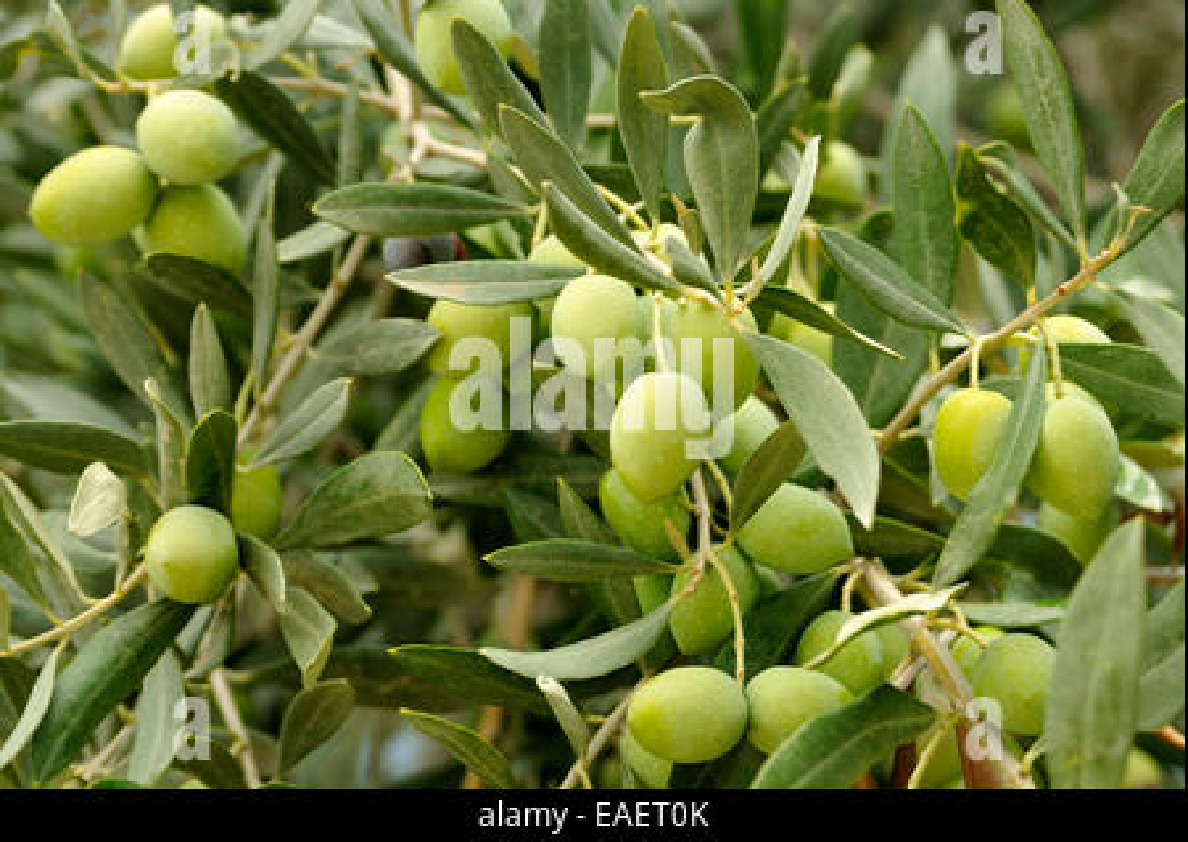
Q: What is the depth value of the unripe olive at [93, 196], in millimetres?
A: ~423 millimetres.
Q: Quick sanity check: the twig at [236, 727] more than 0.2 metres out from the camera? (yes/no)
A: Yes.
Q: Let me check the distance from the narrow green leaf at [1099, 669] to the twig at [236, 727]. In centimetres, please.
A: ~19.8 centimetres.
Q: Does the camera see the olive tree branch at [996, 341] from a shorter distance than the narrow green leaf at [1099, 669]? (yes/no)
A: No.
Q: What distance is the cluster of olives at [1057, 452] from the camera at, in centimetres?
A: ~34.6 centimetres.
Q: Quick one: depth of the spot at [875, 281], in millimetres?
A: ~370 millimetres.
